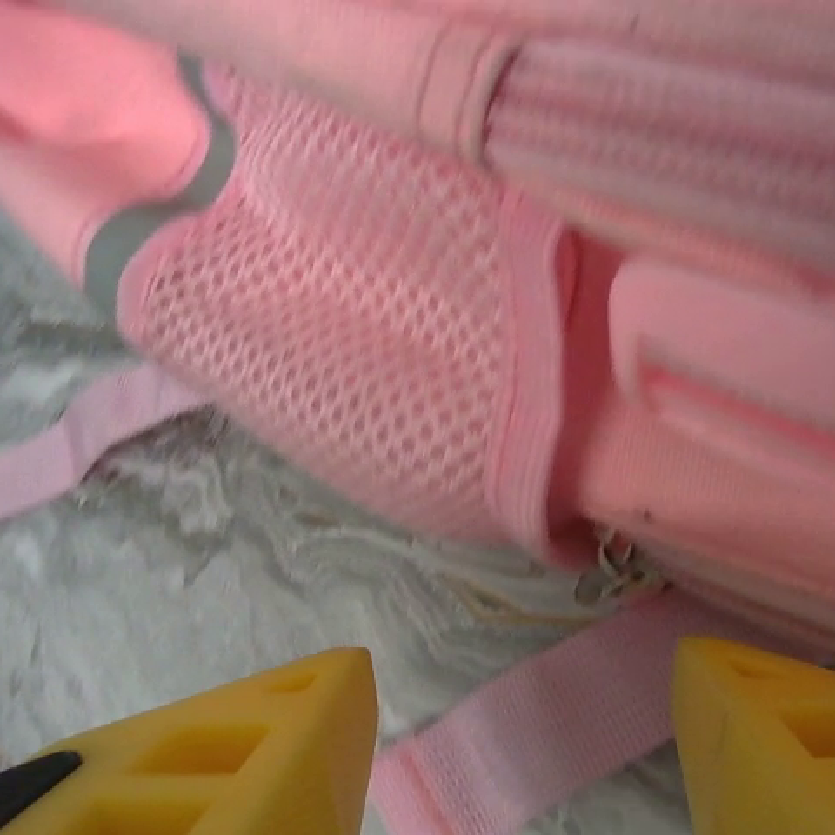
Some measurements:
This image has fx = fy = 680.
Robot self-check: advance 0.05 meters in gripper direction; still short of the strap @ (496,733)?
no
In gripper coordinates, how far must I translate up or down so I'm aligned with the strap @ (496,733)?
0.047 meters down
